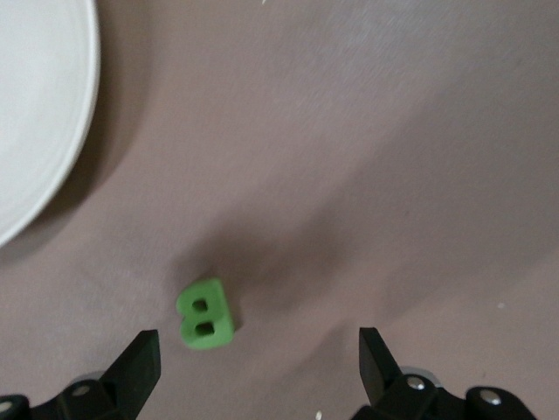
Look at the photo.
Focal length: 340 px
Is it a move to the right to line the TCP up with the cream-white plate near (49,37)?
No.
